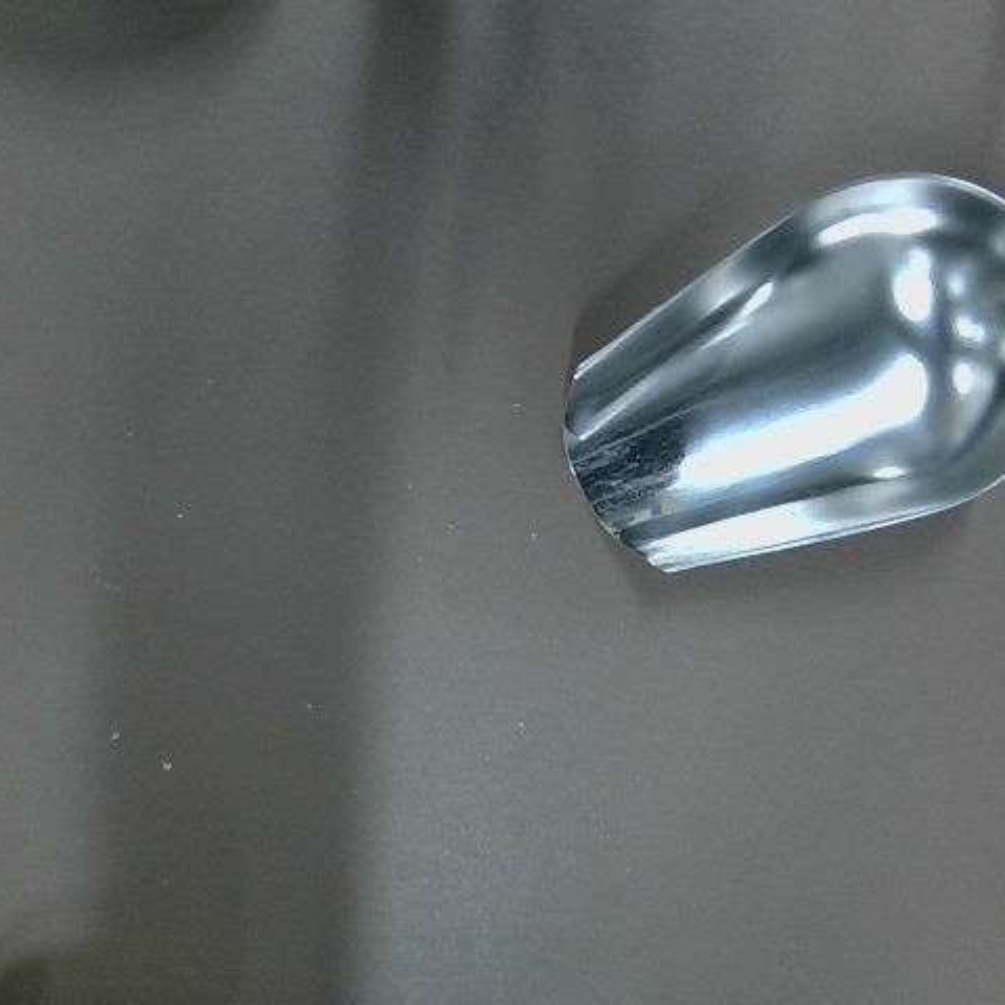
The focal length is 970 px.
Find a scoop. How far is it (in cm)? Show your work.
Position in the image: (817, 377)
Edges: (844, 187), (935, 513)
Apparent span = √((935 − 844)² + (513 − 187)²) = 338 px
Real span ≈ 9.8 cm
Distance = focal length × real span / apparent span = 970 × 9.8 / 338 = 28.1 cm
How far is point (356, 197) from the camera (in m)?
0.31
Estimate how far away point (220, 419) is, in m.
0.31
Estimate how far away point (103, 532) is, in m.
0.31
